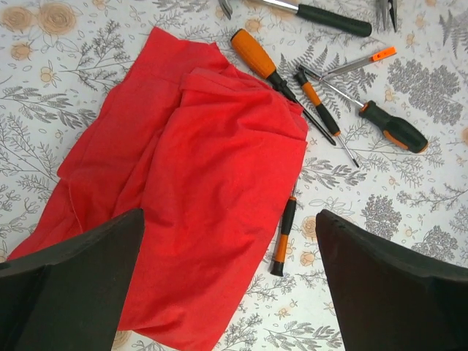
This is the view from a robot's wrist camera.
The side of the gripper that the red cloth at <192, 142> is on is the left.
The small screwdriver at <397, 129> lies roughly 306mm from the fingertips.
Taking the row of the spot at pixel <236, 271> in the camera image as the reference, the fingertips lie above it.
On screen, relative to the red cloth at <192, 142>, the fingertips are lower.
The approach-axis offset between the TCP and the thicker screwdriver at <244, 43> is 257mm.
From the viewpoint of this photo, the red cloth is 298mm away.
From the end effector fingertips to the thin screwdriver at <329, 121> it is 260mm.
